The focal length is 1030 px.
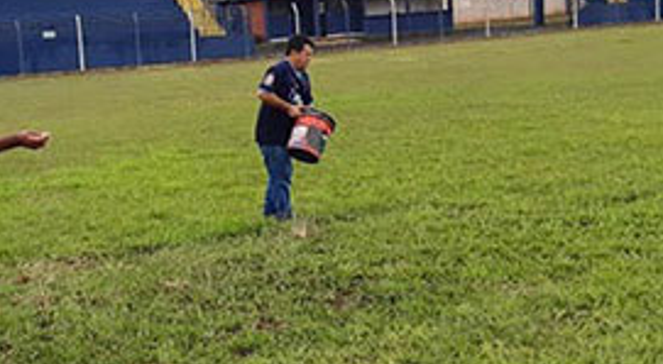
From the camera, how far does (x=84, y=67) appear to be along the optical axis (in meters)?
39.1

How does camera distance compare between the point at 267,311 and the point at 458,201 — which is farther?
the point at 458,201

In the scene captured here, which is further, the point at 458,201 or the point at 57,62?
the point at 57,62

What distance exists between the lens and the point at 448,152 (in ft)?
37.8

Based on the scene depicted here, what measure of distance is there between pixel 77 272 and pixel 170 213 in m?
1.82

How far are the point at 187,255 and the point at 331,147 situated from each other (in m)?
5.15

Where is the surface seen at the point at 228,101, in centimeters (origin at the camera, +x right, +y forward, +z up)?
(-208, 2064, 163)

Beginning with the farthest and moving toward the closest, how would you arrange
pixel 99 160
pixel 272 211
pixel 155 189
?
pixel 99 160, pixel 155 189, pixel 272 211

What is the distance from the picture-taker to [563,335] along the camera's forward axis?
5.31 metres

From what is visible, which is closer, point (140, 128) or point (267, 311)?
point (267, 311)

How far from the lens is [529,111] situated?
49.7ft

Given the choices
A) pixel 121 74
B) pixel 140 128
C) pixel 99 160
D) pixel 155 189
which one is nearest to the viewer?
pixel 155 189

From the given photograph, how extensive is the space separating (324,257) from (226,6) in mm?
40569

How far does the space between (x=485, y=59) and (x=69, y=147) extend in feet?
56.7

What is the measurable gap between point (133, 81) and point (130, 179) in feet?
67.2

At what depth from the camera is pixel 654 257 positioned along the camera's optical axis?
6733 mm

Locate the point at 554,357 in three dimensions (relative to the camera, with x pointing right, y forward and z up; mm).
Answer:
(1024, 4982, -818)

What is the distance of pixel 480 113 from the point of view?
15254 mm

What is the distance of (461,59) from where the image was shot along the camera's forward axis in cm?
3033

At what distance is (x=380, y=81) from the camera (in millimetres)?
23433

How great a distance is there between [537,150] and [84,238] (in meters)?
5.28

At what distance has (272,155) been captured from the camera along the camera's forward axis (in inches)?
322

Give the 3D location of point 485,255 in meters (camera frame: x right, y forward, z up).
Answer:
(1.00, 6.99, -0.48)
